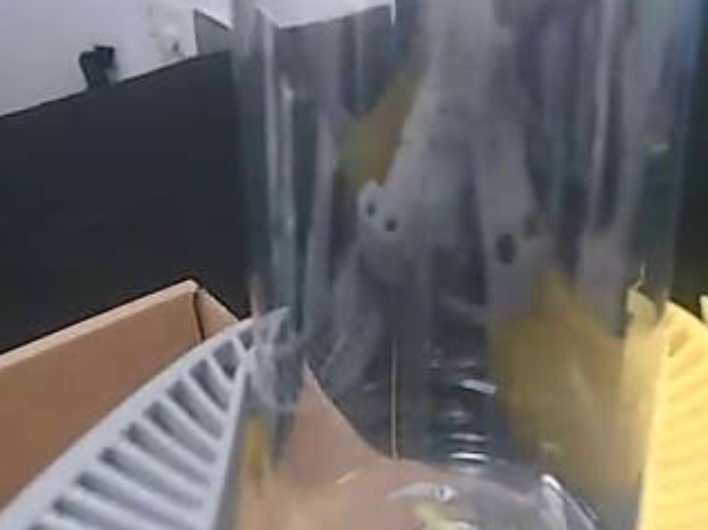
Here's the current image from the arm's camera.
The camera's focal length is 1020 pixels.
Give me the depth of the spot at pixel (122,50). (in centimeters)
190.5 centimeters.
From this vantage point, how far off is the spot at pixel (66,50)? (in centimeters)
196.2 centimeters.
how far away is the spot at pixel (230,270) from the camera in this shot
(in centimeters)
36.2 centimeters.
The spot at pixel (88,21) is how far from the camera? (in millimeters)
1921 millimeters.
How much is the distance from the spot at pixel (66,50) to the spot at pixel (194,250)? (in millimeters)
1711 millimeters.
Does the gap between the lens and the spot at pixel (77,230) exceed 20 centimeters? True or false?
True.
